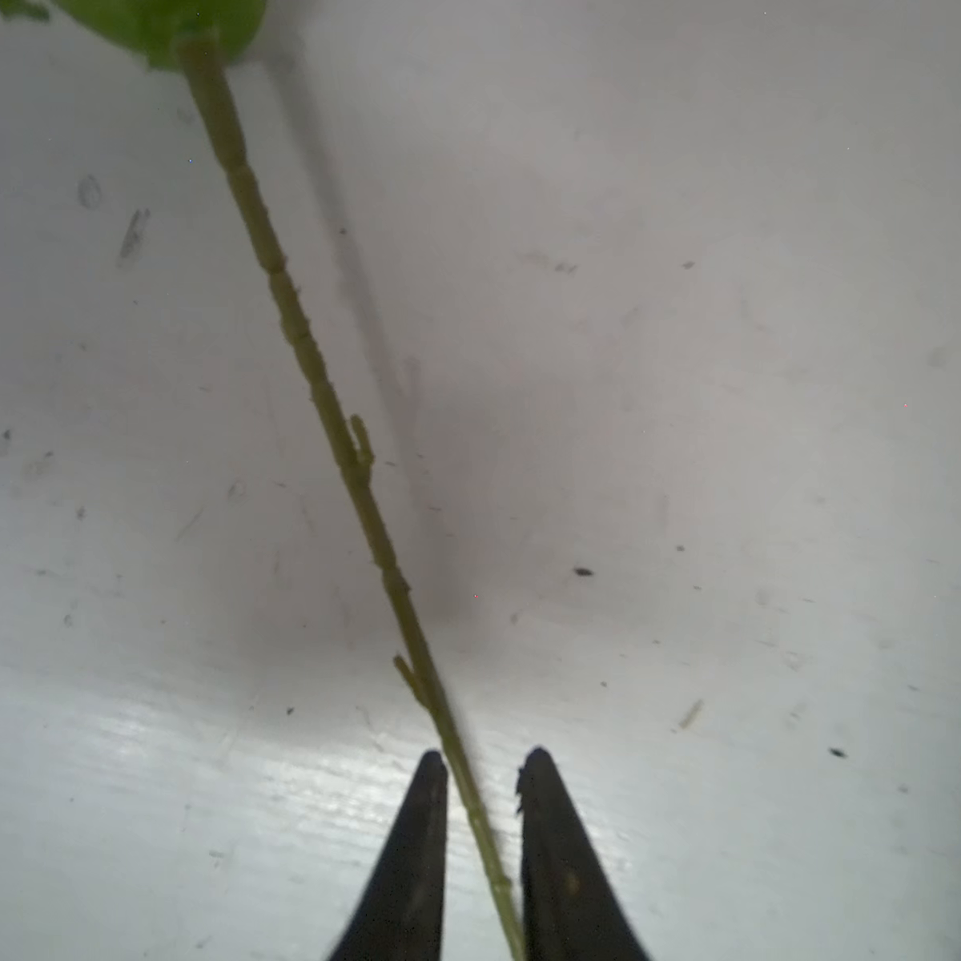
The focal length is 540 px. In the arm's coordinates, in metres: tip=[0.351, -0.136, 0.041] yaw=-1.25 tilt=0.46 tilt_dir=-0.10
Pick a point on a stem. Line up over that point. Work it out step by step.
Stem: at (241, 182)
Spot straight below the gripper: (449, 699)
Error right in the picture ≈ -0.042 m
Error up in the picture ≈ 0.105 m
Picture right, in the arm's axes = (cos(yaw), sin(yaw)) = (cos(-1.25), sin(-1.25)) = (0.315, -0.949)
Picture up, in the arm's axes = (-sin(yaw), cos(yaw)) = (0.949, 0.315)
Move = error right × picture right + error up × picture up = -0.042 × (0.315, -0.949) + 0.105 × (0.949, 0.315) = (0.086, 0.073) m
Target = tip + move = (0.351, -0.136) + (0.086, 0.073) = (0.437, -0.063) m
Length of the move = √(0.086² + 0.073²) = 0.113 m
Lined up before the move (within 0.02 m)? 0.113 ≥ 0.02, so no
